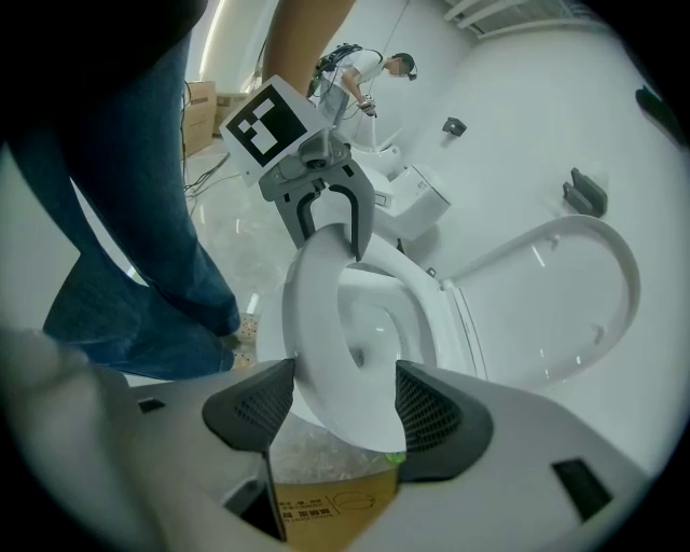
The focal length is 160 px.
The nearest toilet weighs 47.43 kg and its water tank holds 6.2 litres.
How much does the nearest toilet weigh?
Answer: 47.43 kg
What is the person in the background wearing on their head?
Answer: A dark cap.
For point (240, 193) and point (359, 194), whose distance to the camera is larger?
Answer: Of point (240, 193) and point (359, 194), the more remote from the camera is point (240, 193).
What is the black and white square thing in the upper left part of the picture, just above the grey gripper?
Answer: It is a square marker with a black and white pattern.
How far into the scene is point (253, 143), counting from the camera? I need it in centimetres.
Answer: The image puts point (253, 143) at a depth of 11 centimetres.
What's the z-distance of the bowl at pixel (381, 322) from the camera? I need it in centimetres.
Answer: Looking through the camera, the bowl at pixel (381, 322) is about 48 centimetres away.
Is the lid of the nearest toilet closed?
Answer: No, it's open.
